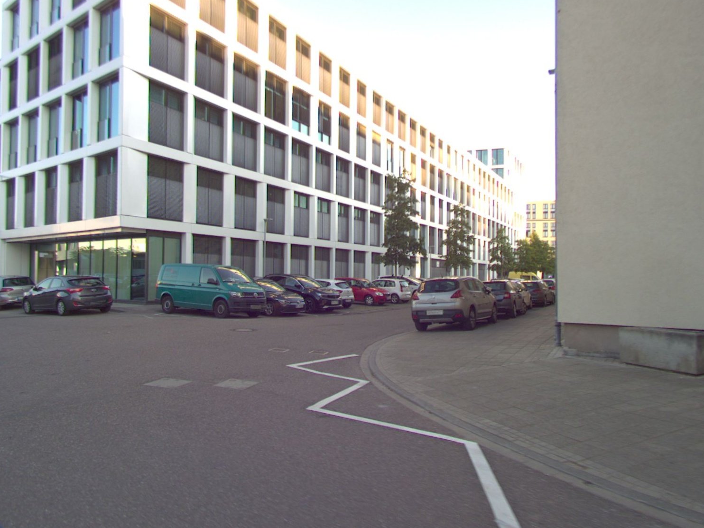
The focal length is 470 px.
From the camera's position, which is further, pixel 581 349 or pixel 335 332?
pixel 335 332

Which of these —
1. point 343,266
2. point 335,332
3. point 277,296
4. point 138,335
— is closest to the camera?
point 138,335

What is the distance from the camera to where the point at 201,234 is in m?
23.9

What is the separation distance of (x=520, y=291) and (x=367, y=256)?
20.7 m

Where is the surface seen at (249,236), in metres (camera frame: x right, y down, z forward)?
(-5.87, -1.55, 27.00)

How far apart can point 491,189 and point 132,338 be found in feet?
231

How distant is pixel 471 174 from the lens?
65.5m

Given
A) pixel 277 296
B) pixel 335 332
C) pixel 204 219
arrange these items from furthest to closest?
pixel 204 219
pixel 277 296
pixel 335 332

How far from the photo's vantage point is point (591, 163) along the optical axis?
9.02 m

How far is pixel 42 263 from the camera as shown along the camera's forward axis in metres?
24.9

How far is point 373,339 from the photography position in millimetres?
12486

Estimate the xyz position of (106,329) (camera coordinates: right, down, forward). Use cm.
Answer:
(-648, 169, 1233)

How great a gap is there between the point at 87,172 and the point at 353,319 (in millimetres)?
14464

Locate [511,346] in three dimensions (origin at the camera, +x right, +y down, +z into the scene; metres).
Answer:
(3.35, 1.69, 10.07)

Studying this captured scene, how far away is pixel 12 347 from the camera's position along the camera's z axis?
9274mm

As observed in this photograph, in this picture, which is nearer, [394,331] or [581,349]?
[581,349]

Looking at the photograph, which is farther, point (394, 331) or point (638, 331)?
point (394, 331)

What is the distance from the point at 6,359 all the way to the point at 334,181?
93.2 ft

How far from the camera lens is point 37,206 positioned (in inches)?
978

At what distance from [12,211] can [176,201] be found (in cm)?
1235

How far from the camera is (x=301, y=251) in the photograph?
104 ft

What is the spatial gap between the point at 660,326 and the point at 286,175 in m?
25.0

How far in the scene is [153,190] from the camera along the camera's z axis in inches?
862
